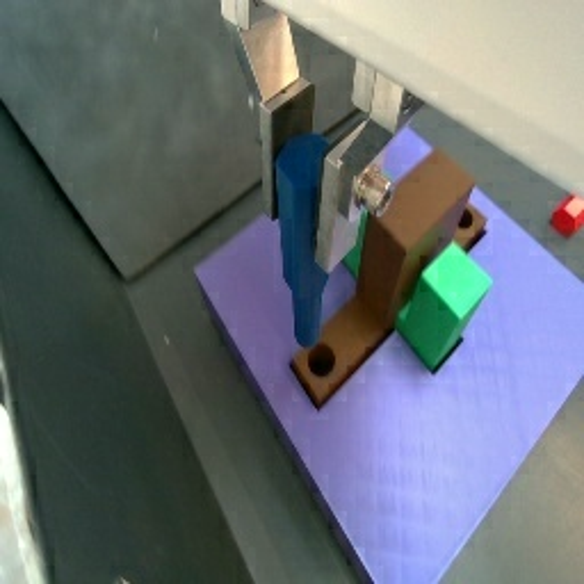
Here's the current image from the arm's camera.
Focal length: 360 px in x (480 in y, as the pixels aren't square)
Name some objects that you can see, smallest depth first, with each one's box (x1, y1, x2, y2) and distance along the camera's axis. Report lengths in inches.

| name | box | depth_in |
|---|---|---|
| brown block | [356, 151, 474, 328] | 8.0 |
| green block | [397, 244, 493, 370] | 8.3 |
| purple board | [196, 189, 584, 582] | 8.9 |
| brown block | [292, 297, 390, 408] | 10.0 |
| green block | [344, 212, 367, 278] | 10.9 |
| brown block | [454, 203, 486, 251] | 11.1 |
| red block | [552, 194, 584, 237] | 13.4 |

